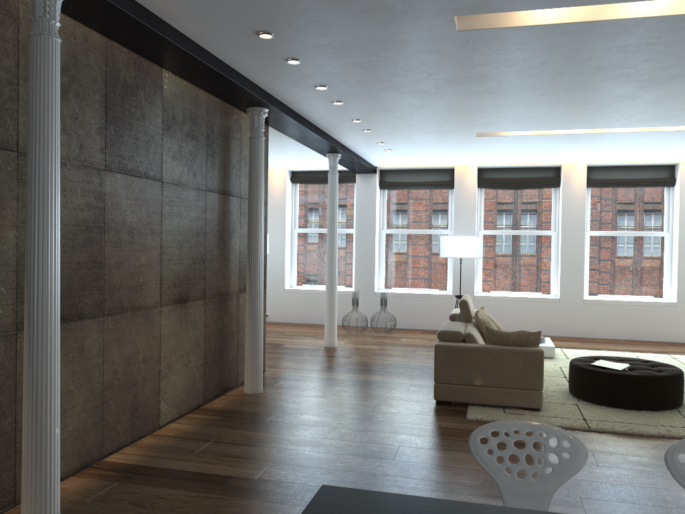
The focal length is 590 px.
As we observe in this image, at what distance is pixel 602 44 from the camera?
4287 millimetres

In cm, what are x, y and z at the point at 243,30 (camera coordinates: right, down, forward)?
(-69, -157, 413)

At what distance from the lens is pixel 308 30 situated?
4103mm

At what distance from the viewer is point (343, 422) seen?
508 cm

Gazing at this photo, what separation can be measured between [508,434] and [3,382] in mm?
3650

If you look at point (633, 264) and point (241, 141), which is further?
point (633, 264)

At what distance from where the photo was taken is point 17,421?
3.37 metres

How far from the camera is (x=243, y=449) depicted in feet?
14.4

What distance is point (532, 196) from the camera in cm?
1078

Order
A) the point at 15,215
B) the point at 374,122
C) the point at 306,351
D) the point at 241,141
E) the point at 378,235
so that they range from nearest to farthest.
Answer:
the point at 15,215 < the point at 241,141 < the point at 374,122 < the point at 306,351 < the point at 378,235

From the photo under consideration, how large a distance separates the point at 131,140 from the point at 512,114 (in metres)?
4.11

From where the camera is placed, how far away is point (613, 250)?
10420 mm

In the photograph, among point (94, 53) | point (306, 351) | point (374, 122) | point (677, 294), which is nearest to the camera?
point (94, 53)

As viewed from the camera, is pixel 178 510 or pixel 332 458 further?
pixel 332 458

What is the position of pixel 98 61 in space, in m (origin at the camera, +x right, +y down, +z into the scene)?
(-1.64, -1.31, 3.98)

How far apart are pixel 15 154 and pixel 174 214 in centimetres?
171

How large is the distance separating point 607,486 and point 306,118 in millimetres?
4901

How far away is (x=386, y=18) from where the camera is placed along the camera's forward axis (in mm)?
3866

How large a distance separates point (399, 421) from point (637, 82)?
12.0ft

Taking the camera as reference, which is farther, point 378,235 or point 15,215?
point 378,235

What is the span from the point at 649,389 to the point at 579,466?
12.8 feet

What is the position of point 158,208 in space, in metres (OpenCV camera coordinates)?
(-1.47, -0.39, 4.74)

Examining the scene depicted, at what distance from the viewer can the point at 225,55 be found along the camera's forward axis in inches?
184
